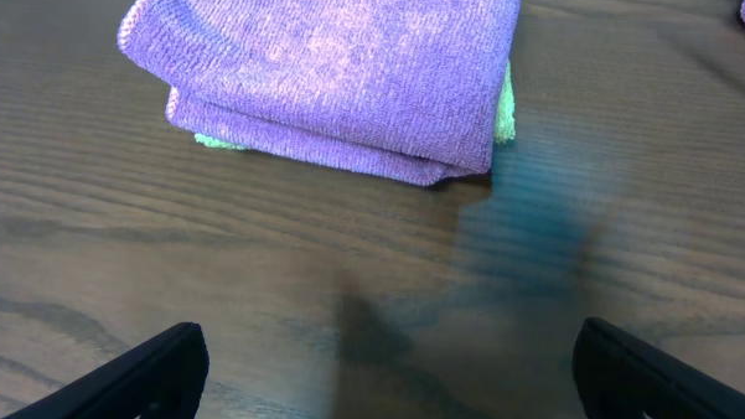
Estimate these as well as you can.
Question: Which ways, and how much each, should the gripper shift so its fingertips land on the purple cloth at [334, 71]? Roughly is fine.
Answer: Left: 2 centimetres / up: 5 centimetres / forward: 8 centimetres.

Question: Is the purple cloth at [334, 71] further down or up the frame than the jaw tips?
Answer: Up.

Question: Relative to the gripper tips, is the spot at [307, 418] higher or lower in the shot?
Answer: Lower.

